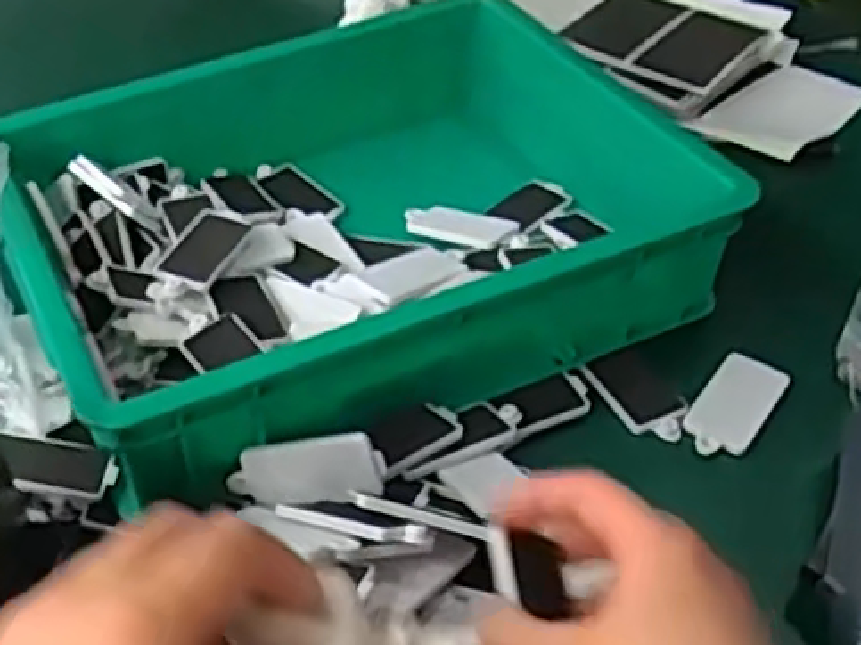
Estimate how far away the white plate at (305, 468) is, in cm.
46.6
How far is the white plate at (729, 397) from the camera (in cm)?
51.7
